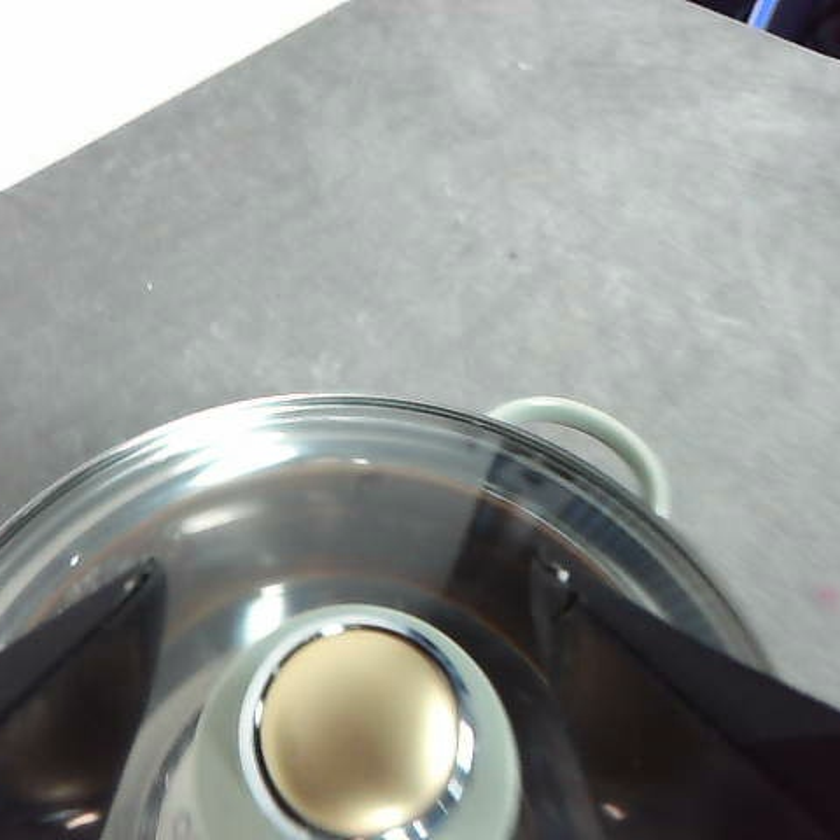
Input: In a straight line, how far is the lid at column 300, row 508 from the fingertips? No need to be exact.
Output: about 14 centimetres
Input: Starting from the current fingertip position, how should the arm move in the gripper frame to reach the knob at column 357, row 725? No need to be exact.
Output: right by 0 centimetres, then down by 4 centimetres, then forward by 1 centimetre
